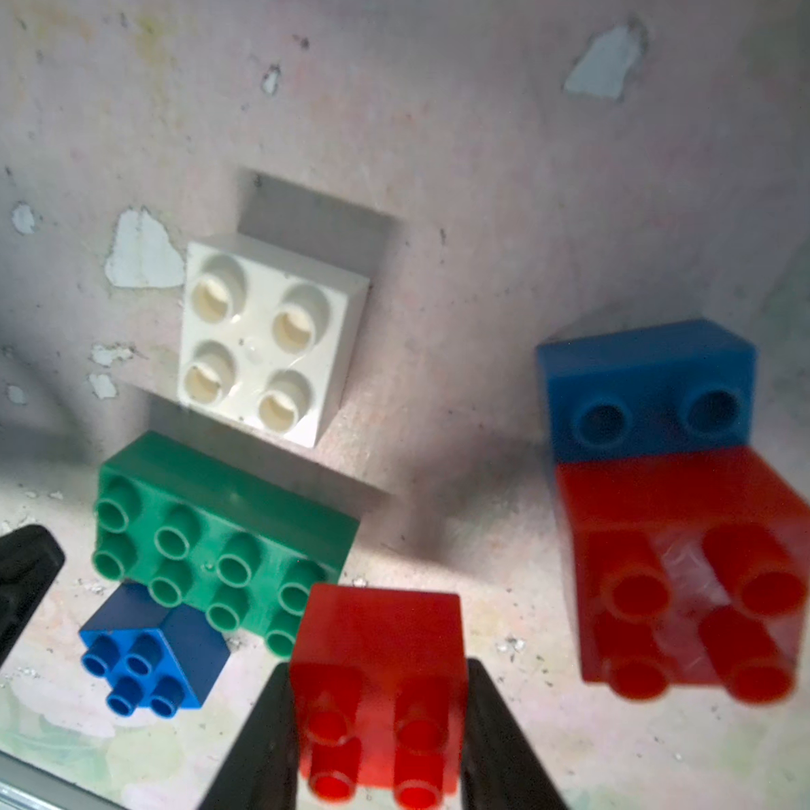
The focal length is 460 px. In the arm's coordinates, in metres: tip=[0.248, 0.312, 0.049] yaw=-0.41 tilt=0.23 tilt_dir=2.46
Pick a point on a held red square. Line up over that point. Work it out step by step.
Held red square: pixel (379, 630)
Spot straight below the gripper: (366, 675)
Gap right in the image ≈ 0.003 m
Gap up in the image ≈ 0.011 m
Image right, in the arm's axes = (cos(yaw), sin(yaw)) = (cos(-0.41), sin(-0.41)) = (0.917, -0.399)
Image up, in the arm's axes = (-sin(yaw), cos(yaw)) = (0.399, 0.917)
Move = gap right × image right + gap up × image up = 0.003 × (0.917, -0.399) + 0.011 × (0.399, 0.917) = (0.007, 0.009) m
Target = tip + move = (0.248, 0.312) + (0.007, 0.009) = (0.255, 0.321) m
Length of the move = √(0.007² + 0.009²) = 0.011 m
Lined up to begin with (within 0.02 m)? 0.011 < 0.02, so yes
